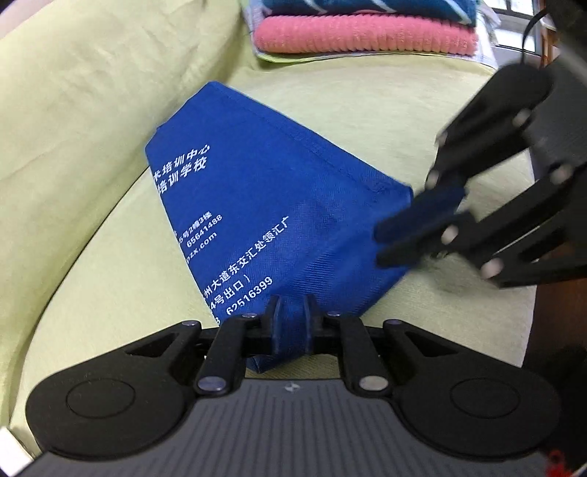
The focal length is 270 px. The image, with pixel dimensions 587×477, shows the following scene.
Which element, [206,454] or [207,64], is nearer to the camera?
[206,454]

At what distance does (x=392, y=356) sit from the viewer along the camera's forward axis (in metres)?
0.076

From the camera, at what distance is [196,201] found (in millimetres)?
255

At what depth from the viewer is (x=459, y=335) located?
0.143 metres

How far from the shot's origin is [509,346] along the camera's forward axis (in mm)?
127

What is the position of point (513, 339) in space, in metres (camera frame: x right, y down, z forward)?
(0.134, 0.054, 0.128)

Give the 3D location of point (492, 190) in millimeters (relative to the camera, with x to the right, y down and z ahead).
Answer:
(164, -52, 187)

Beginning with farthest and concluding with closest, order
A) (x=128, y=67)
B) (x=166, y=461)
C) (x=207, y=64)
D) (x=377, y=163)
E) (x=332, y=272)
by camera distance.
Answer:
(x=207, y=64) > (x=128, y=67) > (x=377, y=163) > (x=332, y=272) > (x=166, y=461)

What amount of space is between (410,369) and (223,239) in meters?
0.186

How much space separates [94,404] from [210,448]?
0.030 meters

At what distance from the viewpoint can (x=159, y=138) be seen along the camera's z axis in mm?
337

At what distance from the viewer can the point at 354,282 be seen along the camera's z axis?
0.553 ft

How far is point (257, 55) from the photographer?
535 millimetres

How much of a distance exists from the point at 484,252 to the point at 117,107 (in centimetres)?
49.9

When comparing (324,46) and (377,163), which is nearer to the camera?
(377,163)

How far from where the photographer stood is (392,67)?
38.0cm

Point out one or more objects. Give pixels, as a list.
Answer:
- shopping bag [279,220]

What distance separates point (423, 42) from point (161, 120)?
0.504 m
